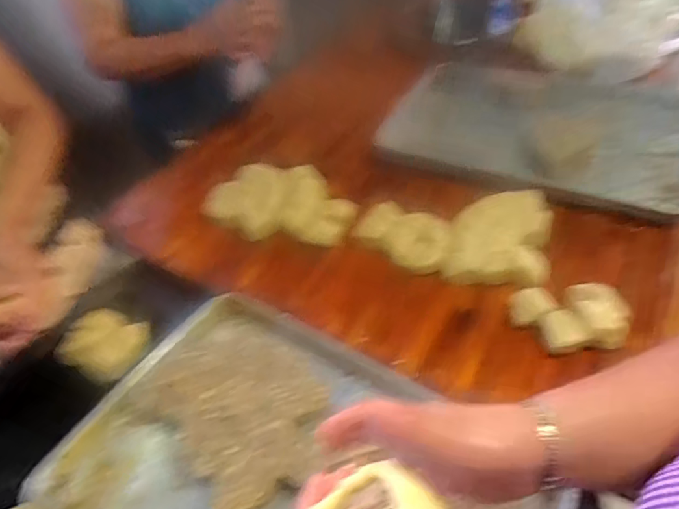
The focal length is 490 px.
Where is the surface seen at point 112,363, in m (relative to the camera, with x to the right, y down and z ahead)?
(-0.372, 0.178, 0.810)

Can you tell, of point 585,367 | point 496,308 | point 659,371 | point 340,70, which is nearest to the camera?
point 659,371

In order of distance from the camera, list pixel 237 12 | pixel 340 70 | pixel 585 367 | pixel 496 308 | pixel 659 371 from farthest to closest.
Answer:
pixel 340 70
pixel 237 12
pixel 496 308
pixel 585 367
pixel 659 371

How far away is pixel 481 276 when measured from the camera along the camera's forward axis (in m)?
0.81

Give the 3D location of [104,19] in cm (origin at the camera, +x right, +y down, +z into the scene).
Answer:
(-47.5, -47.5, 100.1)

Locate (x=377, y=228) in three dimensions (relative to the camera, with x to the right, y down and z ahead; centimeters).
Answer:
(6.9, -4.6, 89.4)

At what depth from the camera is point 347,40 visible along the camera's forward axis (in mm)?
1138

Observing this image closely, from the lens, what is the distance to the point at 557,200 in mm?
897

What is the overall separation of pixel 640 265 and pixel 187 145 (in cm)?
100.0

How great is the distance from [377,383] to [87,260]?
58.1 cm

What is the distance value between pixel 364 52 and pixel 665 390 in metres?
1.05

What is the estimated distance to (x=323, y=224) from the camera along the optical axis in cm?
91.1

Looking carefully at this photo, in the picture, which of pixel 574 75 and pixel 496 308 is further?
pixel 574 75

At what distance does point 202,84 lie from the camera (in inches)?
42.75

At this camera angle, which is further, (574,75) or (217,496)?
(574,75)

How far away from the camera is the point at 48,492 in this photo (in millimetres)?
666

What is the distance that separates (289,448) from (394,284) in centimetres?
32.4

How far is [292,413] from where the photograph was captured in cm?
70.8

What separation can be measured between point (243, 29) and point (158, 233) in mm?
513

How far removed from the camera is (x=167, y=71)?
106.8 centimetres

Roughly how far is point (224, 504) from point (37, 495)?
0.841ft

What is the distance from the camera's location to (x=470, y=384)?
2.359 ft

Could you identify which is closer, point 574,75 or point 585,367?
point 585,367
